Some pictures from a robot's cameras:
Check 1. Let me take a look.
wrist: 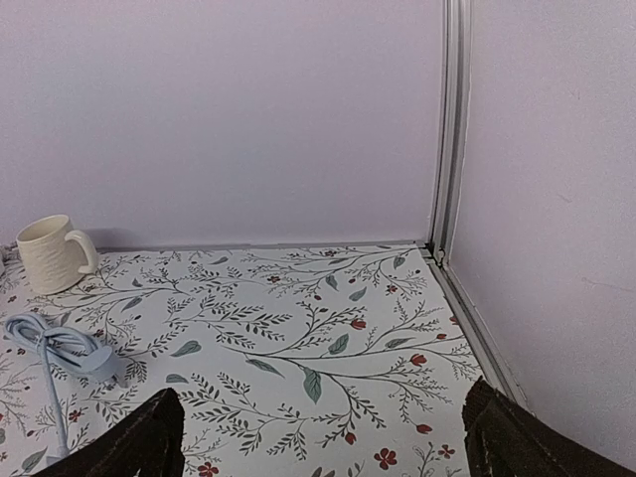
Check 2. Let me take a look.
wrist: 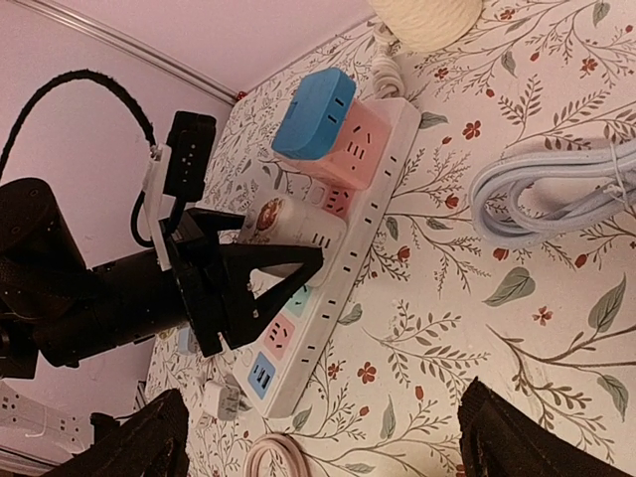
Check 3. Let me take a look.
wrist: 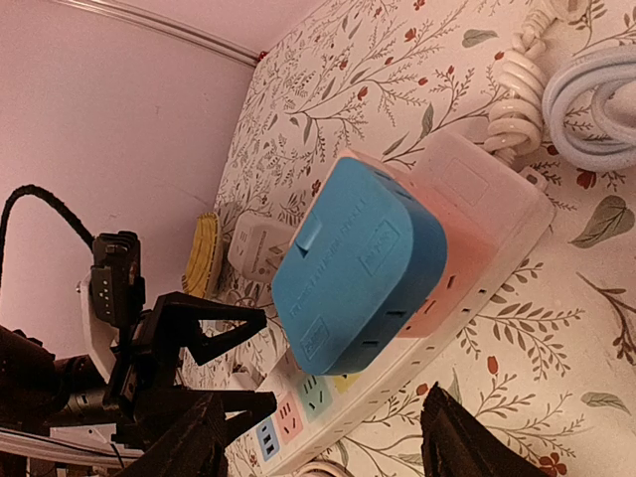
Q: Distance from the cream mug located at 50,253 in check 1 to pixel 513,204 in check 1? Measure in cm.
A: 56.5 centimetres
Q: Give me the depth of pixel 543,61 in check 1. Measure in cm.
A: 23.5 centimetres
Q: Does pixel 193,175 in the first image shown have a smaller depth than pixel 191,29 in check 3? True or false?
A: True
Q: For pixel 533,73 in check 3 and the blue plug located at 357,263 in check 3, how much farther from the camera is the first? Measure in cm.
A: 3.9 centimetres
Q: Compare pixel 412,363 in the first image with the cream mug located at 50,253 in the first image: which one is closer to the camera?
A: Pixel 412,363 in the first image
